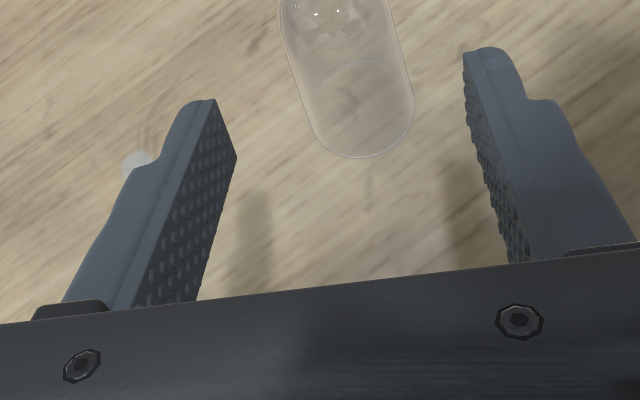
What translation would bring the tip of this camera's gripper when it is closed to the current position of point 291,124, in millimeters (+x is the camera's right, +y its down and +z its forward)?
(-17, -6, 74)

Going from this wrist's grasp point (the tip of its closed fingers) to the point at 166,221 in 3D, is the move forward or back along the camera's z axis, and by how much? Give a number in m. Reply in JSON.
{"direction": "back", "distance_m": 0.040}

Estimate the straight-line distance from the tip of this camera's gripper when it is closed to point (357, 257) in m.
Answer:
0.070

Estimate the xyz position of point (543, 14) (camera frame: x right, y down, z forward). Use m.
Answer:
(0.086, -0.071, 0.216)

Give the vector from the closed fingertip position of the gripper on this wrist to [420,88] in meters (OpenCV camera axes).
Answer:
(0.033, -0.019, 0.067)

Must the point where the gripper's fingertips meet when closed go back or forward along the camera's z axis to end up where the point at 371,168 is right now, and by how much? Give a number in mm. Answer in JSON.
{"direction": "forward", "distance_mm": 62}

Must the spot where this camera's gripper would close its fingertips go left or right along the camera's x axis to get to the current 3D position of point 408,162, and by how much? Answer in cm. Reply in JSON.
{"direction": "right", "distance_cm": 2.7}

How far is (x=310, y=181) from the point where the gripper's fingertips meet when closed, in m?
0.068

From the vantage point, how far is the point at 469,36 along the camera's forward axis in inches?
8.65

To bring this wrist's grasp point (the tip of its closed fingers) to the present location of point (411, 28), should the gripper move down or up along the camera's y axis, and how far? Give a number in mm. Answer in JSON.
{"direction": "up", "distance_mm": 44}

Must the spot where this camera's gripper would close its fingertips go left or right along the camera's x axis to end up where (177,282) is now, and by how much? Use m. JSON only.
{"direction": "left", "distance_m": 0.034}

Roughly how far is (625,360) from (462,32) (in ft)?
0.619

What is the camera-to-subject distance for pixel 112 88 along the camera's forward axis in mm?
248

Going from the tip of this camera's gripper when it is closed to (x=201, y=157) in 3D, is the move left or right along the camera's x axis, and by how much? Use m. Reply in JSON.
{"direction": "left", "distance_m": 0.034}

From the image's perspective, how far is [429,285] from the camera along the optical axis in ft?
0.213

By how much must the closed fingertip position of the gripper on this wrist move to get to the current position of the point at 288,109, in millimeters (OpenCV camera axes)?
(-18, -12, 76)

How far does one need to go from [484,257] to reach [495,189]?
0.292 feet

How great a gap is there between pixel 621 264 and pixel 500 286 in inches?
0.52

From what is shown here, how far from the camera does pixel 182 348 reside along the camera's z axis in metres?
0.066

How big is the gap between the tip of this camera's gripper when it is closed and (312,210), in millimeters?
69
